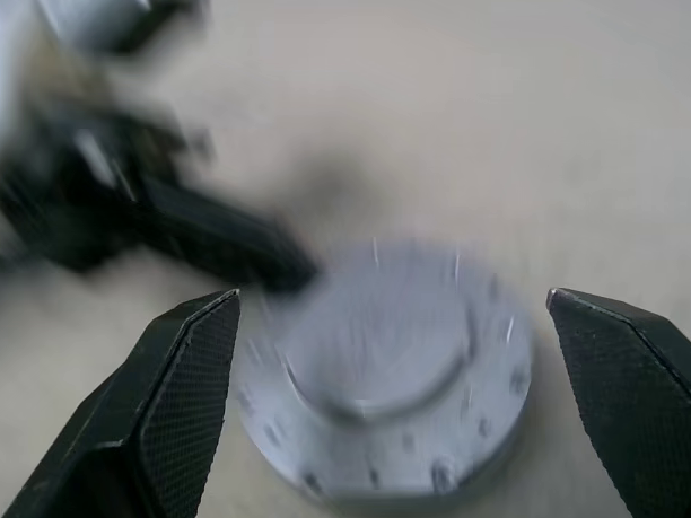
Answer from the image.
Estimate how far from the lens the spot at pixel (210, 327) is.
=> 8.2 cm
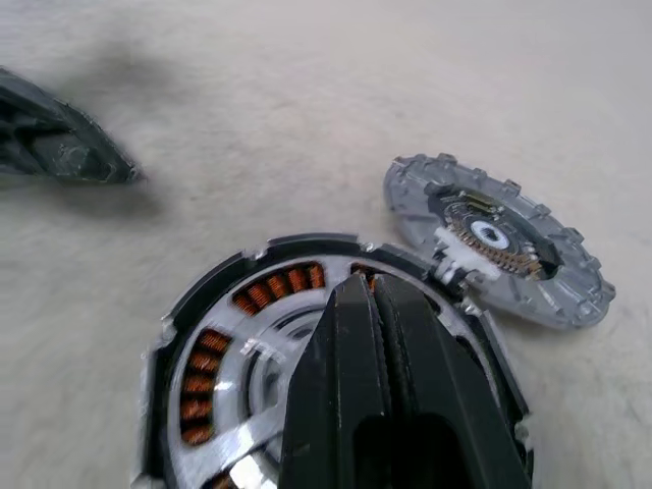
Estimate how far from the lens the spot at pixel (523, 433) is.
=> 9.6 cm
